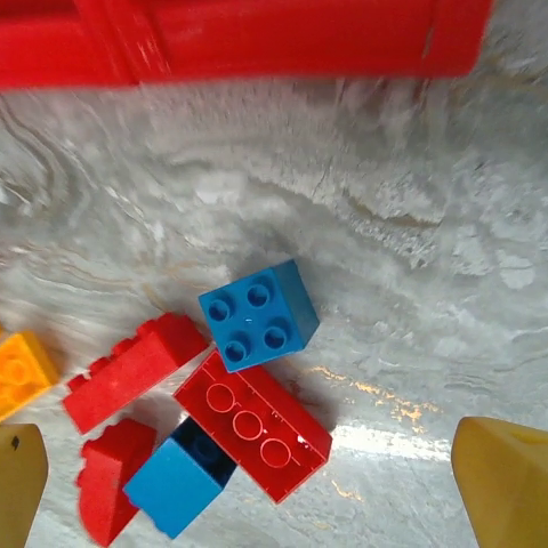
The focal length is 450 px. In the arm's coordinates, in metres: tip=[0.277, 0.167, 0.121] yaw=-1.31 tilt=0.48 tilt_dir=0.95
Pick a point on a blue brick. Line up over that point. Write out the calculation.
Blue brick: at (262, 319)
Spot straight below the gripper: (325, 337)
Gap right in the image ≈ -0.017 m
Gap up in the image ≈ 0.014 m
Image right, in the arm's axes = (cos(yaw), sin(yaw)) = (cos(-1.31), sin(-1.31)) = (0.258, -0.966)
Image up, in the arm's axes = (-sin(yaw), cos(yaw)) = (0.966, 0.258)
Move = gap right × image right + gap up × image up = -0.017 × (0.258, -0.966) + 0.014 × (0.966, 0.258) = (0.009, 0.020) m
Target = tip + move = (0.277, 0.167) + (0.009, 0.020) = (0.286, 0.187) m
Distance to move = √(0.009² + 0.020²) = 0.022 m
Lined up to begin with (within 0.02 m)? 0.022 ≥ 0.02, so no
